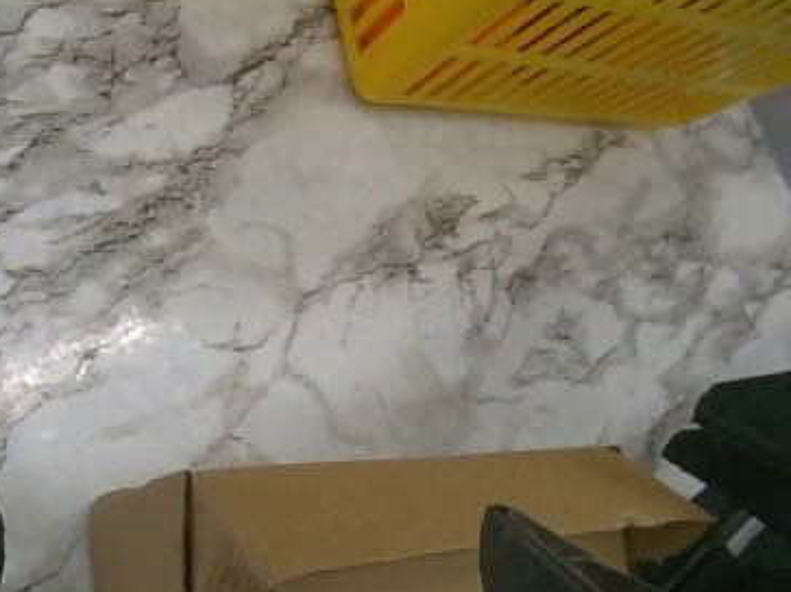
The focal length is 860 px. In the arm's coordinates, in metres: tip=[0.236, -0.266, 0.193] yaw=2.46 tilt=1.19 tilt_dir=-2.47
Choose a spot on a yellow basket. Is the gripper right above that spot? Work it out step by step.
Yellow basket: pixel (613, 5)
Going straight down, the gripper lands at: (18, 585)
Gap right in the image ≈ 0.196 m
Gap up in the image ≈ 0.232 m
Image right, in the arm's axes = (cos(yaw), sin(yaw)) = (cos(2.46), sin(2.46)) = (-0.777, 0.630)
Image up, in the arm's axes = (-sin(yaw), cos(yaw)) = (-0.630, -0.777)
Move = gap right * image right + gap up * image up = 0.196 * (-0.777, 0.630) + 0.232 * (-0.630, -0.777) = (-0.298, -0.057) m
Target = tip + move = (0.236, -0.266) + (-0.298, -0.057) = (-0.062, -0.323) m
Length of the move = sqrt((-0.298)^2 + (-0.057)^2) = 0.303 m
Lined up (within 0.02 m)? 0.303 >= 0.02, so no
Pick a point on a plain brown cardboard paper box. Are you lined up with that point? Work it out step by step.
Plain brown cardboard paper box: pixel (240, 556)
Going straight down, the gripper lands at: (18, 585)
Gap right in the image ≈ 0.030 m
Gap up in the image ≈ 0.001 m
Image right, in the arm's axes = (cos(yaw), sin(yaw)) = (cos(2.46), sin(2.46)) = (-0.777, 0.630)
Image up, in the arm's axes = (-sin(yaw), cos(yaw)) = (-0.630, -0.777)
Move = gap right * image right + gap up * image up = 0.030 * (-0.777, 0.630) + 0.001 * (-0.630, -0.777) = (-0.024, 0.018) m
Target = tip + move = (0.236, -0.266) + (-0.024, 0.018) = (0.212, -0.248) m
Length of the move = sqrt((-0.024)^2 + 0.018^2) = 0.030 m
Lined up (within 0.02 m)? 0.030 >= 0.02, so no
